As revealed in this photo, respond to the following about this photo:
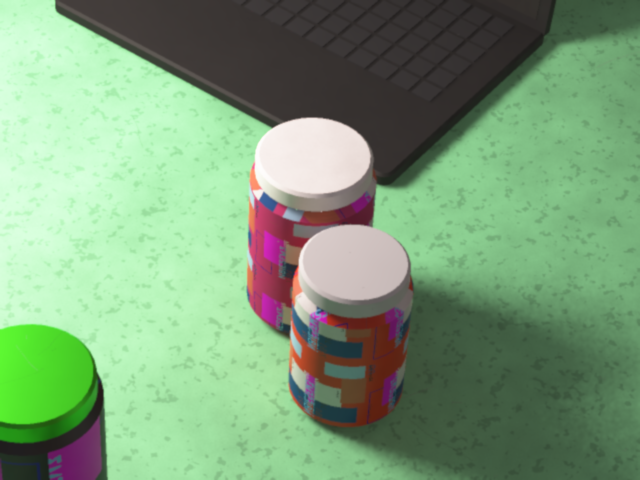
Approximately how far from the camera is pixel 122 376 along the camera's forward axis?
51.56 inches

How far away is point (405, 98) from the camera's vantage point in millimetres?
1491

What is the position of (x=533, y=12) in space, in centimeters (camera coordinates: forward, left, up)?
(154.6, -15.8, 16.8)

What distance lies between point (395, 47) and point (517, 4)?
100 millimetres

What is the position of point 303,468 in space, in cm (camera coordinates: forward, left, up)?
(126.4, 1.0, -13.8)

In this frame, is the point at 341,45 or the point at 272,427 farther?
the point at 341,45

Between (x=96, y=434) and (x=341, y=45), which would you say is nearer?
(x=96, y=434)

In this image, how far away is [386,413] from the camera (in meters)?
1.29

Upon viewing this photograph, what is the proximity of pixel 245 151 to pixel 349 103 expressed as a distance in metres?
0.08

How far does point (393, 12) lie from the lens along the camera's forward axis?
155.8 cm

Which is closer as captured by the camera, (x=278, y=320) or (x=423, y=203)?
(x=278, y=320)

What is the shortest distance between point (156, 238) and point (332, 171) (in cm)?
18.1

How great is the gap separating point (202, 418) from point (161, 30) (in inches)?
14.27

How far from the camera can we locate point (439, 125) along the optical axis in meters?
1.47

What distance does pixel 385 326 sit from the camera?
48.20 inches

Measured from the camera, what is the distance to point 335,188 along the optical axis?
49.42 inches

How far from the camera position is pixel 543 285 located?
1.38 m
